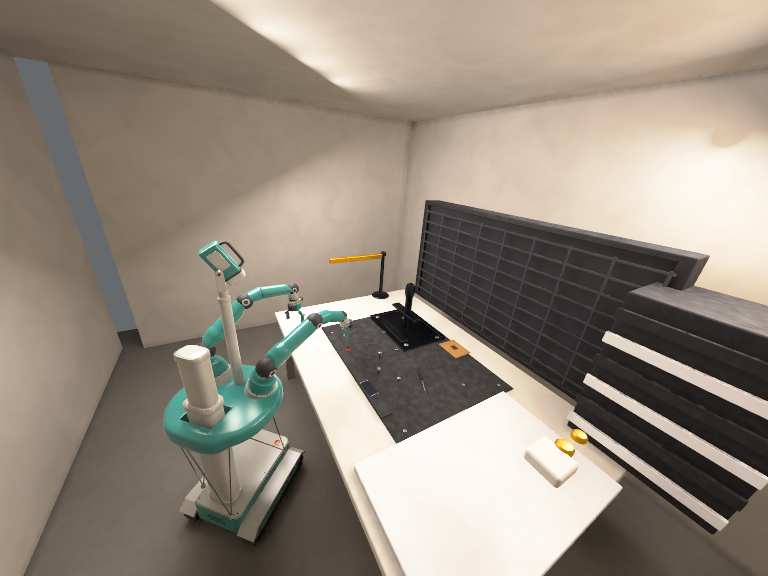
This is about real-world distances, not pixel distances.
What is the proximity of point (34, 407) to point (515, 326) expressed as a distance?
3.207 m

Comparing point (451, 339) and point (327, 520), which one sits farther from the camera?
point (451, 339)

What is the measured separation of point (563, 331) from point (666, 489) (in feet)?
2.770

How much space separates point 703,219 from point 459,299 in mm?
1621

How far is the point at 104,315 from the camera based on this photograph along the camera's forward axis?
277.1 centimetres

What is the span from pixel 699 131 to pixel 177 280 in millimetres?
4310

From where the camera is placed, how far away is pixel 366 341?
2235 mm

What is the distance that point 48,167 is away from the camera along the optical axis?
7.354ft

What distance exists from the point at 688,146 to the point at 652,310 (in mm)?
1128

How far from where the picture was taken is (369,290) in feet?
14.219

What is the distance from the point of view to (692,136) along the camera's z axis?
1559 mm

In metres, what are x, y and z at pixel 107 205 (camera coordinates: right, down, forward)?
(-2.498, -0.745, 2.507)

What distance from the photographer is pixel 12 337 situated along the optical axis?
5.244 feet

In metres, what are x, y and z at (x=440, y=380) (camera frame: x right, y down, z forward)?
(0.382, 0.626, 1.878)

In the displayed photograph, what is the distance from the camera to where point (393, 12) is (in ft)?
3.567

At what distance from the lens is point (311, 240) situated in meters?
3.569

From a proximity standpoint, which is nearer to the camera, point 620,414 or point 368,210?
point 620,414

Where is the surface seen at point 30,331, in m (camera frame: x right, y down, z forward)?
(-2.223, 0.274, 1.745)

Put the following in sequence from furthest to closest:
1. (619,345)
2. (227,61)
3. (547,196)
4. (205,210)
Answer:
(205,210) → (547,196) → (227,61) → (619,345)

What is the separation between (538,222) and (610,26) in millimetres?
1046

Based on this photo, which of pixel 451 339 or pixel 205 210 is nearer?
pixel 451 339

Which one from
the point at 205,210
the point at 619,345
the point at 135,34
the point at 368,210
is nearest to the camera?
the point at 619,345

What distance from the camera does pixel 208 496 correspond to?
1.601m
